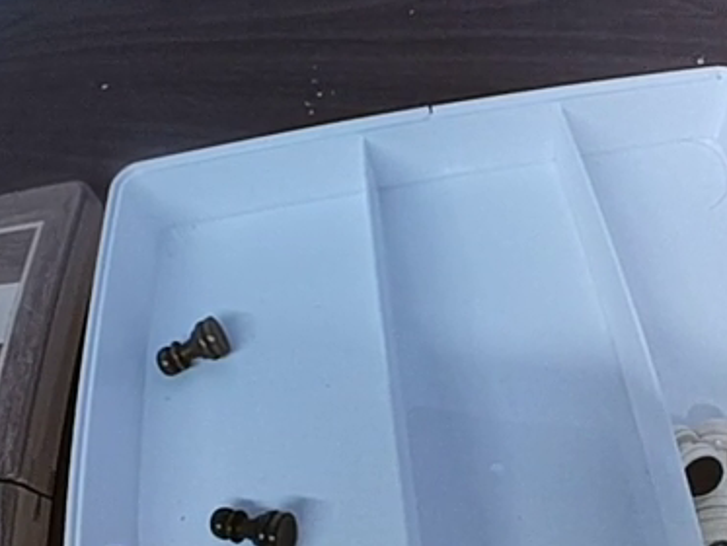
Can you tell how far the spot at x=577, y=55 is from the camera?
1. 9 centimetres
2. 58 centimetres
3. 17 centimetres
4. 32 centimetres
4
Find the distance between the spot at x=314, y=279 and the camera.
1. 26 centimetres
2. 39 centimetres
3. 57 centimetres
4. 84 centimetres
1
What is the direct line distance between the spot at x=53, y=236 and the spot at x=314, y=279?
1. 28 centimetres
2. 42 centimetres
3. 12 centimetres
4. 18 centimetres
3
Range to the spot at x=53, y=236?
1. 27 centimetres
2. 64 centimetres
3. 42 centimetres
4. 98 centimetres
1
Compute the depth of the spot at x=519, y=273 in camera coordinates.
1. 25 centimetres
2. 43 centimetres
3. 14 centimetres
1
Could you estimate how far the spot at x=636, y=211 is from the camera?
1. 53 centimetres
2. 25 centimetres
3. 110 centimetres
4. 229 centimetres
2
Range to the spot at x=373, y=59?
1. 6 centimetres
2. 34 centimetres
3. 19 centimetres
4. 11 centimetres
2
